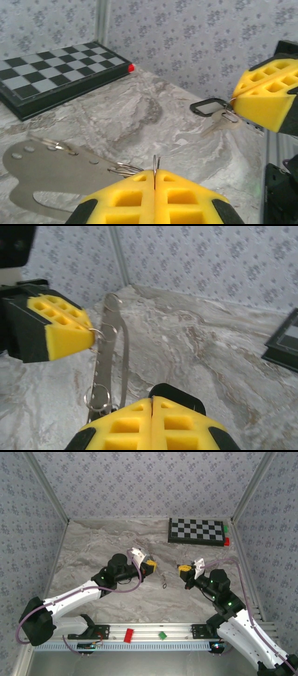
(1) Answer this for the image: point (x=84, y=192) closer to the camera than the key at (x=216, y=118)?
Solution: No
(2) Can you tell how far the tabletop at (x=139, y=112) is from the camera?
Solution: Approx. 49.8 centimetres
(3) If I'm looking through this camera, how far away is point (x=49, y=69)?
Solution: Approx. 47.1 centimetres
